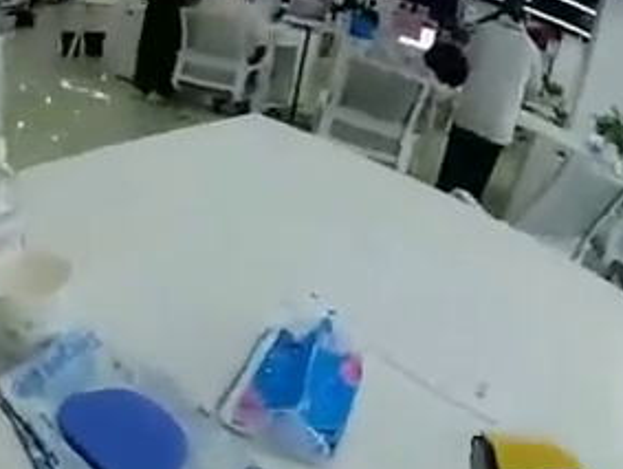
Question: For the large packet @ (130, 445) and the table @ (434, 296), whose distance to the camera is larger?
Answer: The table

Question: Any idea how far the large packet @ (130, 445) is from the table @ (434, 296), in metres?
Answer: About 0.453 m

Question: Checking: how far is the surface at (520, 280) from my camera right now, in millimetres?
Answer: About 753 mm

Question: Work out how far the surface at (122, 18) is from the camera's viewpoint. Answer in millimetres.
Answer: About 4069 mm

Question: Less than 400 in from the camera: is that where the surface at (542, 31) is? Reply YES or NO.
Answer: YES

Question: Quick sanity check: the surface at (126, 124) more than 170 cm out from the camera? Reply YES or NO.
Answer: YES

